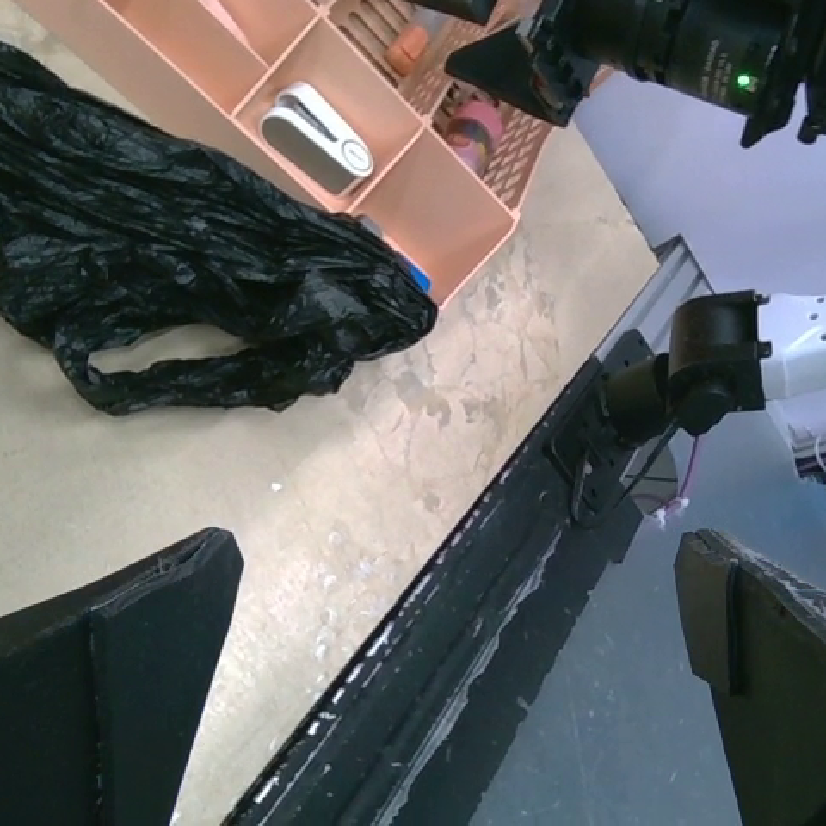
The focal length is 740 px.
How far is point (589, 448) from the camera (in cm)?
58.9
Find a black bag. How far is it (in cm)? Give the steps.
Location: (136, 240)
Opposite edges: (38, 341), (147, 124)
Size in the image = sqrt((147 - 38)^2 + (341 - 124)^2) = 243 px
Actual size ≈ 10.3 cm
Distance from the camera = focal length * actual size / size in the image = 740 * 10.3 / 243 = 31.4 cm
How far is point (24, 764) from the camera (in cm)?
8.5
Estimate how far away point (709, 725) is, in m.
0.605
